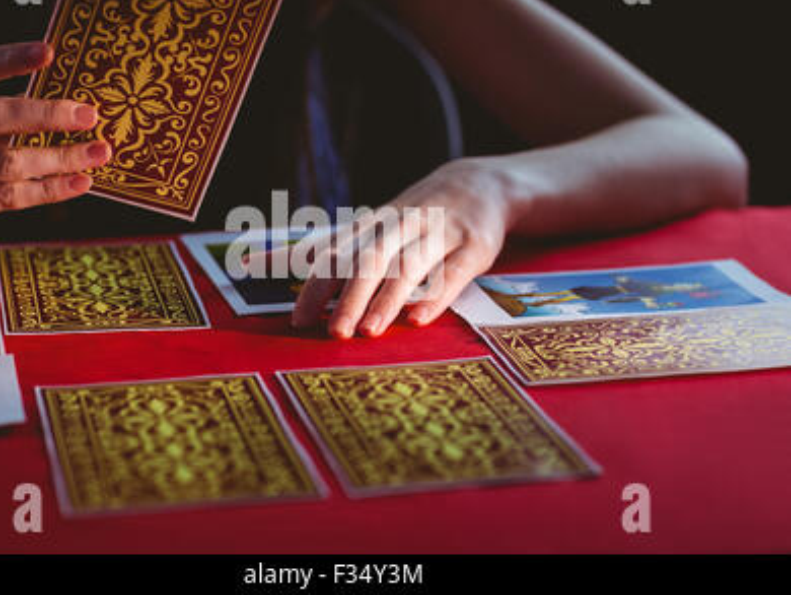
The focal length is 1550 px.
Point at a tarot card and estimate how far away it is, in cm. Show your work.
Position in the image: (428, 427)
Edge pixels: (295, 403), (591, 459)
Size in the image = √((591 − 295)² + (459 − 403)²) = 301 px
Real size ≈ 10.5 cm
Depth = focal length × real size / size in the image = 1550 × 10.5 / 301 = 54.1 cm
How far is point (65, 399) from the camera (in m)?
0.550
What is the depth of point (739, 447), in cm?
53.9
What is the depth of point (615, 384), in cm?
57.8
